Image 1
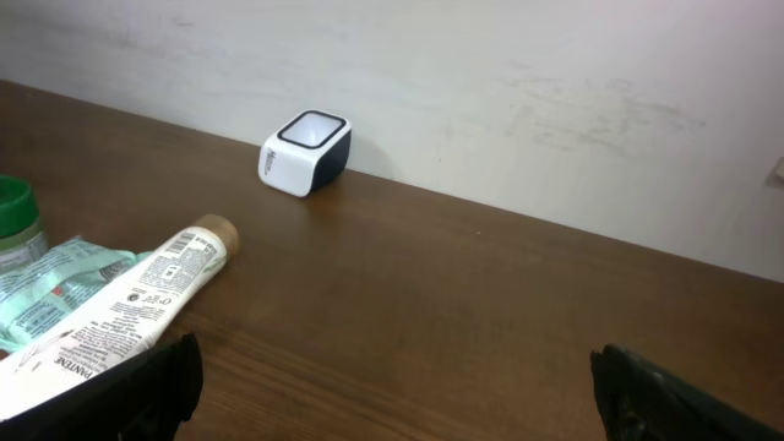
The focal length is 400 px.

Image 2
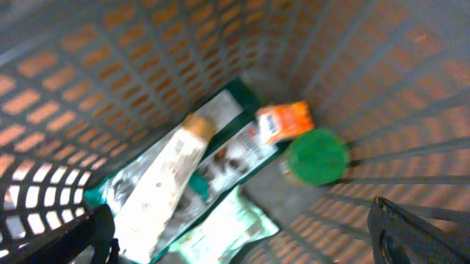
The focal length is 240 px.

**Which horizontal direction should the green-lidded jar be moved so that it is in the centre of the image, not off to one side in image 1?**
right

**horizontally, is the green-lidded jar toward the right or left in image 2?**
right

